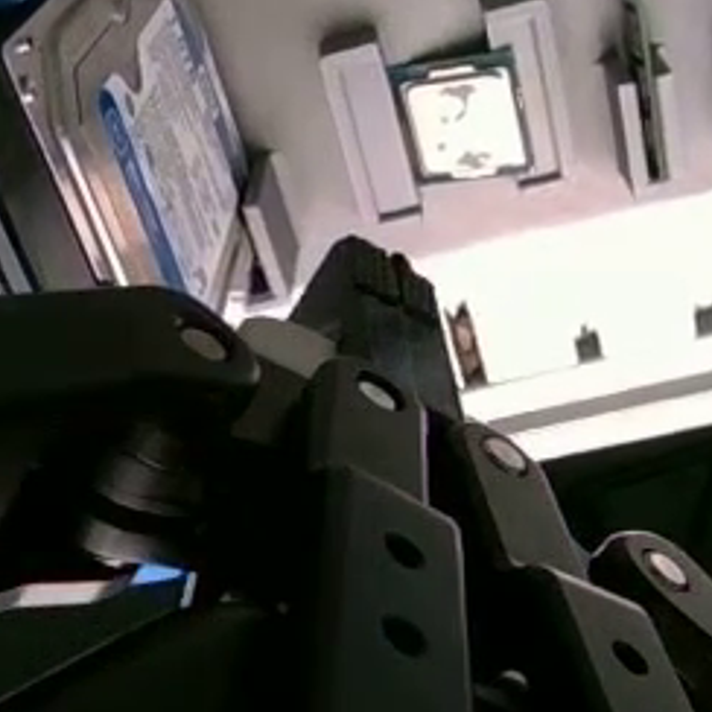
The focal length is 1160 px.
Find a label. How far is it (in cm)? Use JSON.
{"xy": [167, 126], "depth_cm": 27.4}
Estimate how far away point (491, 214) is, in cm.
36.1
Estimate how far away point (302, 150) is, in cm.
35.4
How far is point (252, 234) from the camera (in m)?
0.333
